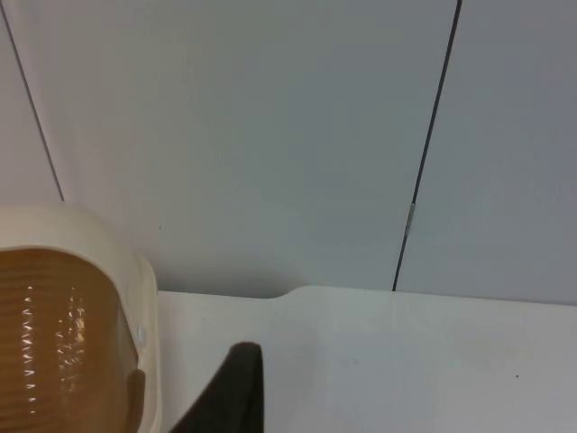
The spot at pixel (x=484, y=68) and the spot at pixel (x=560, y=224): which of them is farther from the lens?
The spot at pixel (x=560, y=224)
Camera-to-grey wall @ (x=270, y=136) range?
559 millimetres
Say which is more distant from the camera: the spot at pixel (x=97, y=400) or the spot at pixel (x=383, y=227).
The spot at pixel (x=383, y=227)
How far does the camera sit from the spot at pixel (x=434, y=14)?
456 millimetres
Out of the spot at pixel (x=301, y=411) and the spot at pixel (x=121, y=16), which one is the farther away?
The spot at pixel (x=301, y=411)
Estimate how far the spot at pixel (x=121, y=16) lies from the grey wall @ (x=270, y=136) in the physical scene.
174 millimetres
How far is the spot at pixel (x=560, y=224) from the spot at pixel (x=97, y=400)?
499 millimetres
